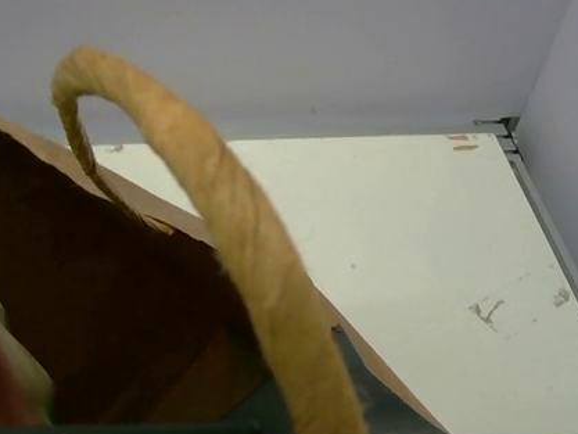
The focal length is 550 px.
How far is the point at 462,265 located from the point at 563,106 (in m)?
0.237

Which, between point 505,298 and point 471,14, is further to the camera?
point 471,14

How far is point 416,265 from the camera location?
519 millimetres

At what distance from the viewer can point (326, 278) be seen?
50.9cm

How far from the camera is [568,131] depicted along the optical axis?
0.593 m

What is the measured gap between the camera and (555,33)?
2.020 ft

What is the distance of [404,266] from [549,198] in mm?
235

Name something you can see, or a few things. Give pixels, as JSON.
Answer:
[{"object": "brown bag wall", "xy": [112, 297]}]

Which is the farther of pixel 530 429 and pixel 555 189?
pixel 555 189

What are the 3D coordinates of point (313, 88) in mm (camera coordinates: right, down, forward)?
(30, -148, 646)

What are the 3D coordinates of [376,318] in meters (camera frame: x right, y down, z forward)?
(0.078, 0.091, 0.478)

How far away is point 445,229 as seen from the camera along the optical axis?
1.812ft

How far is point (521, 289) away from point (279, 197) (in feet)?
0.855

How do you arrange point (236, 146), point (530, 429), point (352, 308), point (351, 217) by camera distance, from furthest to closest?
1. point (236, 146)
2. point (351, 217)
3. point (352, 308)
4. point (530, 429)

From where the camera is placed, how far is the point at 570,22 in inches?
23.28

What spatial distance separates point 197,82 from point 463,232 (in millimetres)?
335

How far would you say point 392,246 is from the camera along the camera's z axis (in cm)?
53.6

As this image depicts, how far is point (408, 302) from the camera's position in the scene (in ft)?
1.608
